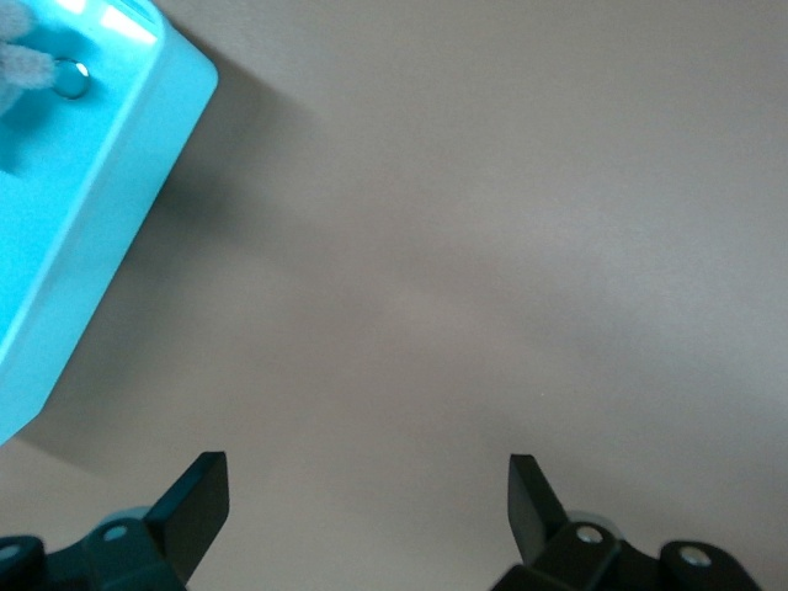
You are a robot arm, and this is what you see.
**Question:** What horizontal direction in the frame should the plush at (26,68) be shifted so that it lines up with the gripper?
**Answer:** Right.

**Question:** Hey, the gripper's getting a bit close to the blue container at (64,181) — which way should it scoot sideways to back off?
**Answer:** Right.

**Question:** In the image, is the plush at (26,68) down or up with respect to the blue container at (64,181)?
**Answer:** Up.

